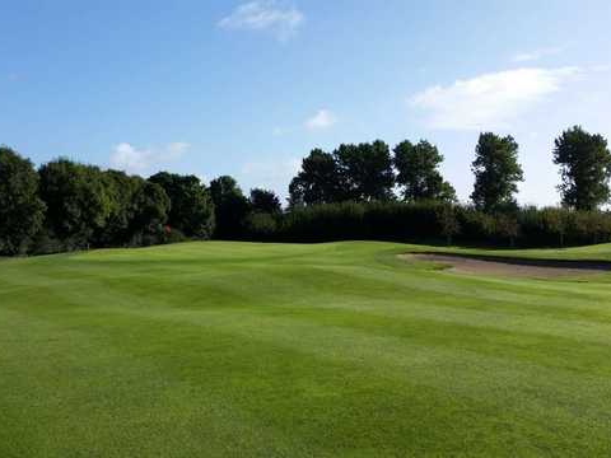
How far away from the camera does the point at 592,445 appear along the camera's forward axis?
544 centimetres

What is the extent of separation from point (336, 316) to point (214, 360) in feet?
16.8

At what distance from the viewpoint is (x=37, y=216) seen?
63755 mm

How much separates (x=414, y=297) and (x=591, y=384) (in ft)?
33.8

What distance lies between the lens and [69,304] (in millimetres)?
17960

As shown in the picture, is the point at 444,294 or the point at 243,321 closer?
the point at 243,321

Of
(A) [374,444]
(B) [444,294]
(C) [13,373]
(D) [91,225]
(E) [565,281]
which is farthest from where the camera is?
(D) [91,225]

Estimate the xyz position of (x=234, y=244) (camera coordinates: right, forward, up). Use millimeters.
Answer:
(-6095, 56671, -1373)

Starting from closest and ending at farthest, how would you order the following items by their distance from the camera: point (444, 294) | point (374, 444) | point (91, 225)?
point (374, 444), point (444, 294), point (91, 225)

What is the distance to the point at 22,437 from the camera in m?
5.84

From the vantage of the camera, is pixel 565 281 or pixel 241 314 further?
pixel 565 281

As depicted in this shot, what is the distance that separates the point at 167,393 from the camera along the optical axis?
7276 millimetres

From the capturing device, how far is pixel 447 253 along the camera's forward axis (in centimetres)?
3814

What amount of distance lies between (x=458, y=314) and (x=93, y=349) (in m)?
7.18

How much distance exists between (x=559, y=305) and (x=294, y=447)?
434 inches

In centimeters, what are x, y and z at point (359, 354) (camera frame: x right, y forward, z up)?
(75, 927, -175)

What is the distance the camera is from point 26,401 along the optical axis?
702cm

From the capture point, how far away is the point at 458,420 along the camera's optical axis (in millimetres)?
6141

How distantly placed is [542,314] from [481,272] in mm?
17908

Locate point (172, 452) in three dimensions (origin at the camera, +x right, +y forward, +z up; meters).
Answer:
(-1.11, 5.44, -1.86)

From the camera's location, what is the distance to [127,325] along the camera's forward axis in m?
12.8

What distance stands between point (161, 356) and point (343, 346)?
2684 millimetres

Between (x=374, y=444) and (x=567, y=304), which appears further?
(x=567, y=304)
